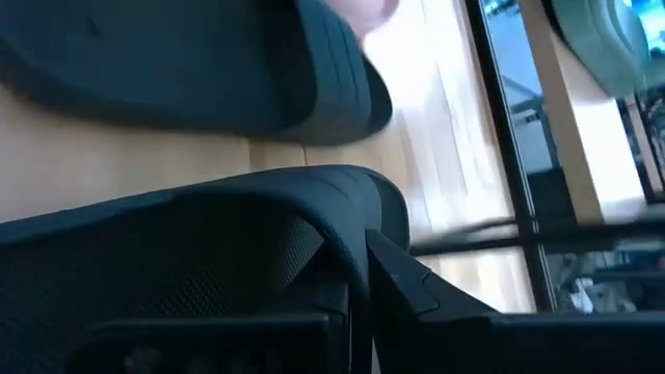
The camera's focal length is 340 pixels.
the spot at (454,165) range from camera - 388 millimeters.
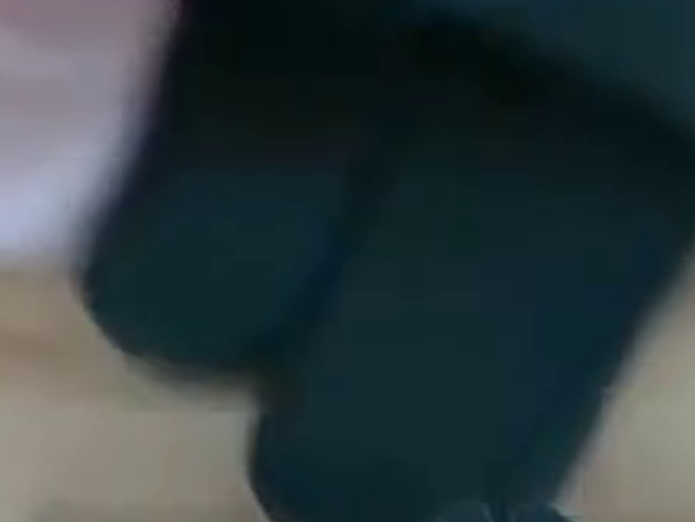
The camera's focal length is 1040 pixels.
the spot at (523,357) range from camera - 256 millimeters.
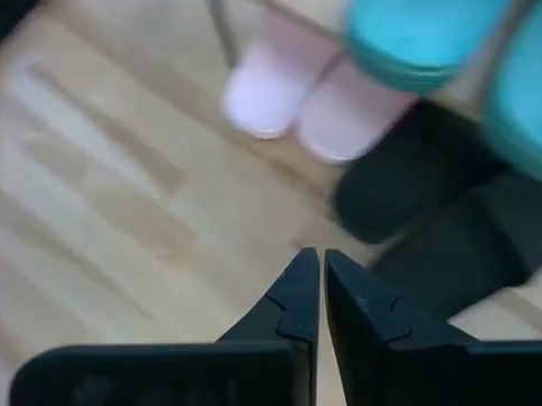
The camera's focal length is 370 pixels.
the spot at (270,281) range from camera - 356 millimeters.
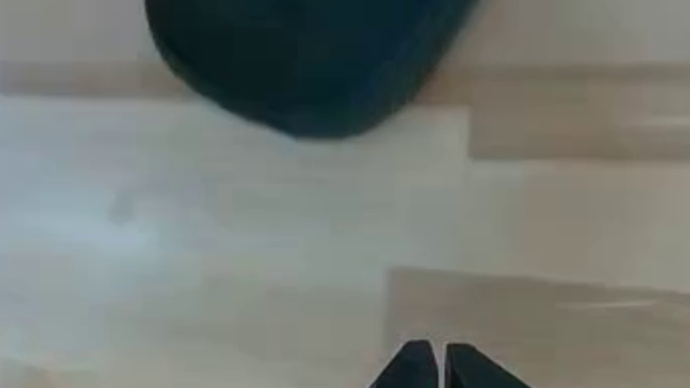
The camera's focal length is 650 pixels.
the spot at (505,85) range from camera - 171 millimeters.
